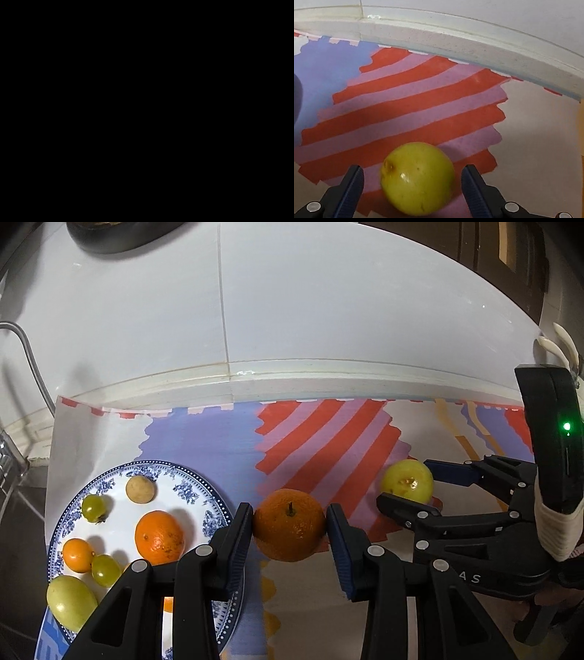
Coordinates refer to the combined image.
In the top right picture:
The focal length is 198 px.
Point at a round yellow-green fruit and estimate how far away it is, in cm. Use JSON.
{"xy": [417, 178], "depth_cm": 10.4}
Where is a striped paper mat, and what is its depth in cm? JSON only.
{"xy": [409, 98], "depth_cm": 20.5}
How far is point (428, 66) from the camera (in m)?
0.232
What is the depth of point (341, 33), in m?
0.280
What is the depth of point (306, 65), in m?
0.259
